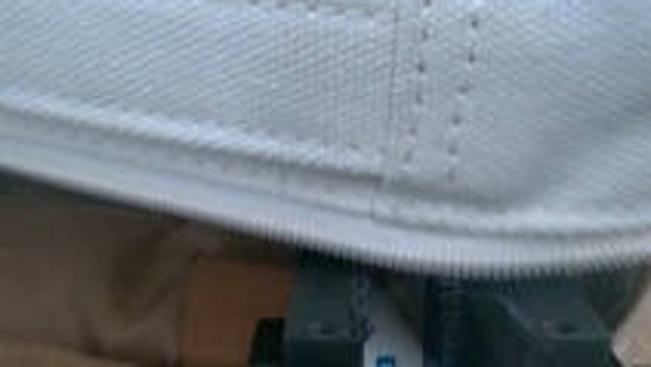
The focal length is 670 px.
Query: What's the camera depth reading for the spot at pixel 519,90, in mm?
Result: Somewhere near 77 mm.
Query: From this vantage point, how far off is the spot at pixel 306,41, in mm?
Result: Looks like 81 mm.
Query: Where along the depth axis is the spot at pixel 97,118, counting from the camera, in mm?
Result: Roughly 89 mm.
Query: Where along the depth axis is the spot at pixel 427,325, counting from the camera, in mm?
Result: Looks like 94 mm.
Query: Guess how far the spot at pixel 112,161 is from the lens. (in mm)
Result: I'd say 93 mm.
Query: Depth reading at the spot at pixel 424,208, in mm?
Result: Approximately 80 mm.
Query: Estimate how far the spot at pixel 337,269 lies from the spot at pixel 427,325 in the physical scene. (in mm)
Result: Approximately 16 mm.
